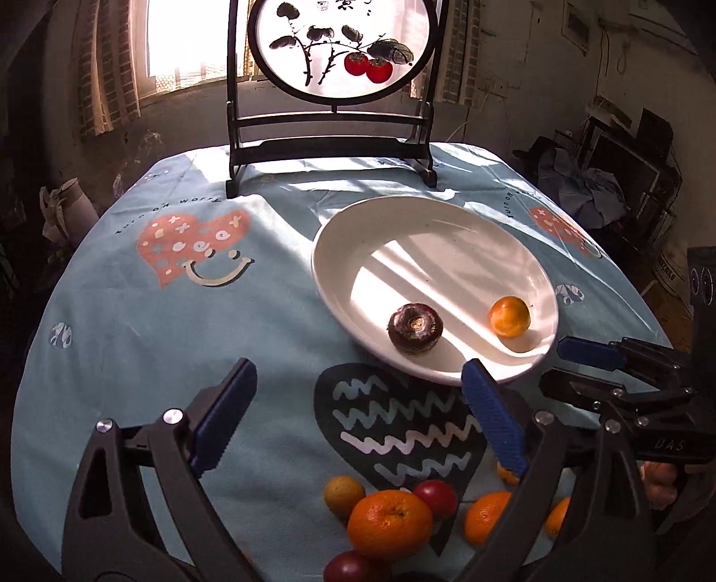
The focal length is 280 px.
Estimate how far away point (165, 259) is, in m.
0.258
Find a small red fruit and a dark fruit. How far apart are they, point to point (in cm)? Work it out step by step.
Small red fruit: at (438, 496), depth ≈ 12.2 cm
Dark fruit: at (416, 324), depth ≈ 20.7 cm
Difference in the image plane ≈ 9.5 cm
Depth difference = 20.7 − 12.2 = 8.5 cm
Straight-line distance = √(difference in the image plane² + depth difference²) = √(9.5² + 8.5²) = 12.7 cm
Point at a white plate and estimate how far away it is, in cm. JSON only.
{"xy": [386, 253], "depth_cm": 29.9}
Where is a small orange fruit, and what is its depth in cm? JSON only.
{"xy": [510, 320], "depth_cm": 20.9}
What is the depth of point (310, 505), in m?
0.130
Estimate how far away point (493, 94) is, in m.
0.932
